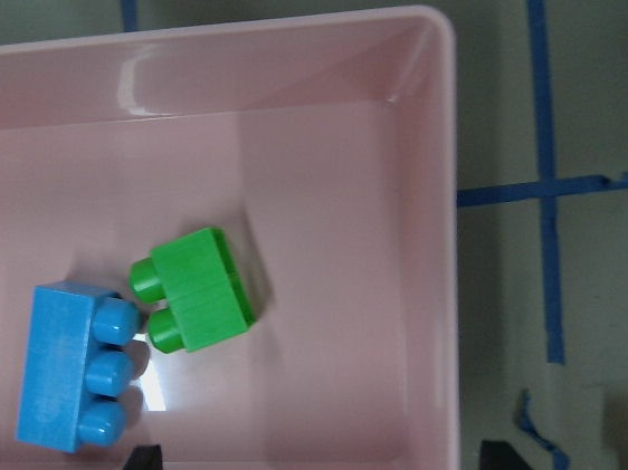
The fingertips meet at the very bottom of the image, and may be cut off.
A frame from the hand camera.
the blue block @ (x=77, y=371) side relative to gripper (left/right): left
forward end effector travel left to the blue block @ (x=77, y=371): 141 millimeters
